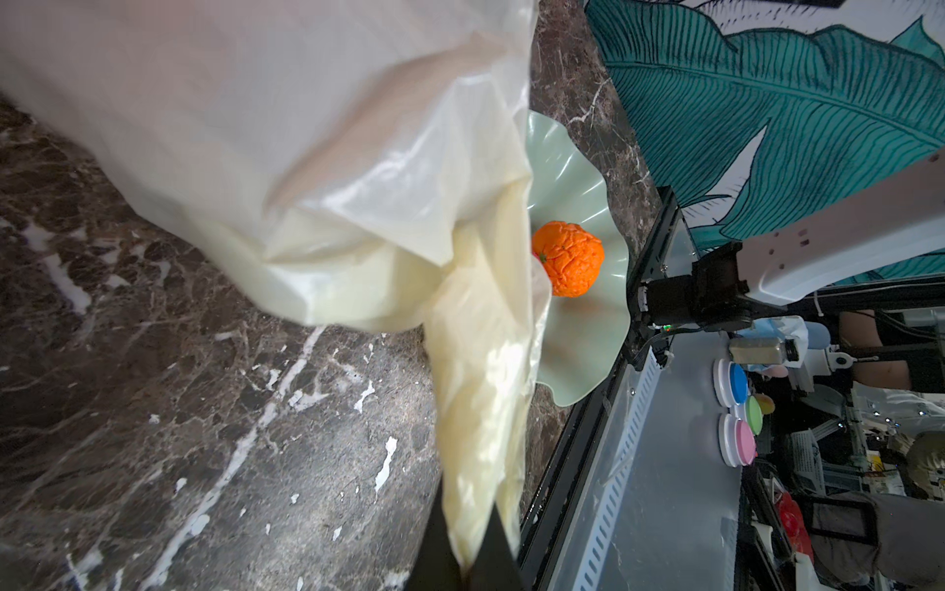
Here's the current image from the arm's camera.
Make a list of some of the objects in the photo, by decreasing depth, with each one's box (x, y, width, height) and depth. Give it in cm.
- red cloth: [777, 492, 37, 70], 90.3 cm
- clear plastic bottle: [729, 337, 59, 28], 68.7 cm
- teal leaf-print fabric: [587, 0, 358, 249], 48.2 cm
- light green scalloped bowl: [527, 112, 103, 294], 31.7 cm
- orange brain-shaped ball: [532, 221, 72, 76], 28.7 cm

